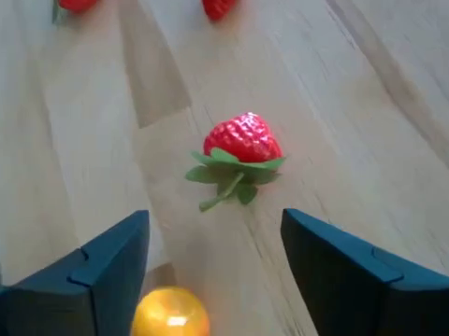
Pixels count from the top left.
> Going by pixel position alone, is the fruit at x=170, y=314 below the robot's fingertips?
Yes.
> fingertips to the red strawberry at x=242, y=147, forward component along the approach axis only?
1.8 centimeters.
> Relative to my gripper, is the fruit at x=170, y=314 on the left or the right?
Left.
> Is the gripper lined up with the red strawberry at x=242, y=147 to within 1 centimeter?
No.
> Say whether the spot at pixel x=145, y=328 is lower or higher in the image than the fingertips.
Lower.
